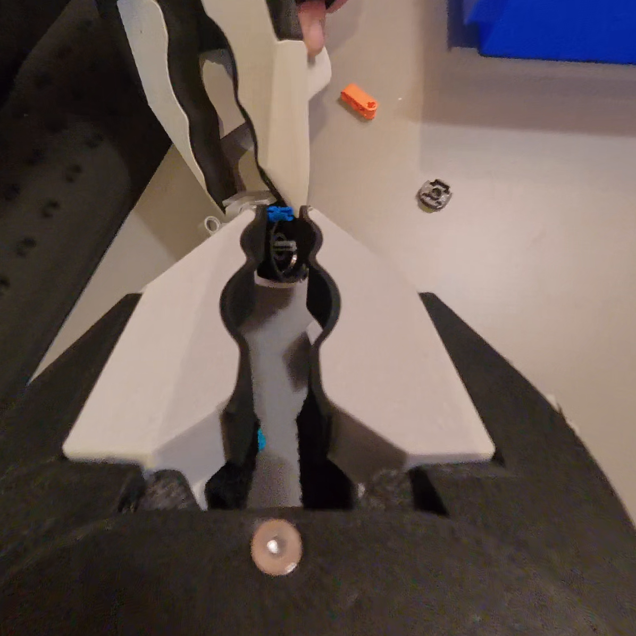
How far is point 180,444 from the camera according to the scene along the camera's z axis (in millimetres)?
67

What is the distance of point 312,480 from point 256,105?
0.154 meters

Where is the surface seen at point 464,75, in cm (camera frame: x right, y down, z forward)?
(8.6, -14.4, 24.0)

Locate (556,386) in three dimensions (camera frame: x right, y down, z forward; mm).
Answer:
(105, 27, 208)

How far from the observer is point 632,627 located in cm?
5.6

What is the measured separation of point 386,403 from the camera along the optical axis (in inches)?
2.96

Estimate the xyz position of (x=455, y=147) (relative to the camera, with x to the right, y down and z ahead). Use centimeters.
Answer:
(7.5, -9.6, 23.1)

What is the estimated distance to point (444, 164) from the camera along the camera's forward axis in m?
0.228

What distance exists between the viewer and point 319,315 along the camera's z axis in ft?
0.363

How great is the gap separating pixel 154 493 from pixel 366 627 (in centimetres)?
3.0

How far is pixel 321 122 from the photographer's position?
9.10 inches

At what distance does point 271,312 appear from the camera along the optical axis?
210mm

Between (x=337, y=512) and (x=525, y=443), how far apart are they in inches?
1.28

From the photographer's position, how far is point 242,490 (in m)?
0.194

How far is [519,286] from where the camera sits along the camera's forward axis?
8.52 inches

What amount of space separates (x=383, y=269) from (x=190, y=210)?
149 mm
